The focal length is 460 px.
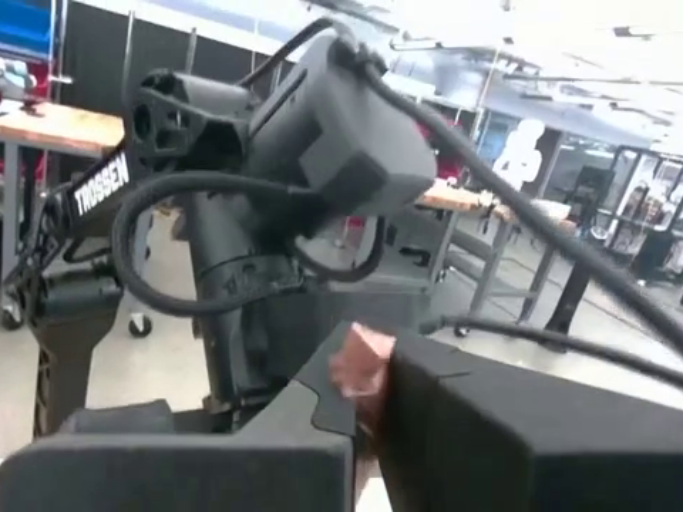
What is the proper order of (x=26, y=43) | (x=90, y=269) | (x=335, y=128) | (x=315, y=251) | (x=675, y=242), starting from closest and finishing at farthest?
(x=335, y=128) < (x=315, y=251) < (x=90, y=269) < (x=26, y=43) < (x=675, y=242)

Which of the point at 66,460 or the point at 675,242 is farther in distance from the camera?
the point at 675,242

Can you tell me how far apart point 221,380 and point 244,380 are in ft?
0.039

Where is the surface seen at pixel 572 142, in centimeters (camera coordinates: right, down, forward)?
(275.8, -135.6, 568.0)

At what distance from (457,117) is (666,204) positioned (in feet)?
8.982

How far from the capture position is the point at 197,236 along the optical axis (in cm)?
22.6

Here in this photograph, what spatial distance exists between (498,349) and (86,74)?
408.7cm

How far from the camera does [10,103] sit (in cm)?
254.1

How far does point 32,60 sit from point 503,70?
4.683 meters

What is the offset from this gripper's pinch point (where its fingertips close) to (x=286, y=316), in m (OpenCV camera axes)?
(-0.027, 0.007, 0.086)

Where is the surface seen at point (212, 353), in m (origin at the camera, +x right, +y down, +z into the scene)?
(-0.058, 0.044, 0.204)

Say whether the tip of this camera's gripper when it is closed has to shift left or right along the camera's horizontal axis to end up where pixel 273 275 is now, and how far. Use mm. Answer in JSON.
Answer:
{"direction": "left", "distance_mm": 35}

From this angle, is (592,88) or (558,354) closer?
(558,354)

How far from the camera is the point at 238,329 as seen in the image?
0.665ft

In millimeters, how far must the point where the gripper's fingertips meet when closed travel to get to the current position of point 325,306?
73

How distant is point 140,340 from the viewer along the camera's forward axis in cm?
240.3

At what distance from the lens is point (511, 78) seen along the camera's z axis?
17.594 feet

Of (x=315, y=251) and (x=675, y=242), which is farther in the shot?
(x=675, y=242)

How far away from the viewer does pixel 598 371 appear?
11.559 ft

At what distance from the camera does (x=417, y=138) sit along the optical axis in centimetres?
20.8

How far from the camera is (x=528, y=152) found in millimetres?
3077

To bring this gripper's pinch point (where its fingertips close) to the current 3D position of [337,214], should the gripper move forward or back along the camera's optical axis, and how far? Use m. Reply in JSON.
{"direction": "forward", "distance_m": 0.088}

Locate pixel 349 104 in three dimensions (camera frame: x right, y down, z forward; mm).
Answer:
(3, -59, 181)

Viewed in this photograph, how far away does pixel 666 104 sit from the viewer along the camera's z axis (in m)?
5.208

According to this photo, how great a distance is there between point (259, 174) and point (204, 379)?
224.3 centimetres

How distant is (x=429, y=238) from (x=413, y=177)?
11.242 ft

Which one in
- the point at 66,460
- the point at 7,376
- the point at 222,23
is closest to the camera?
the point at 66,460
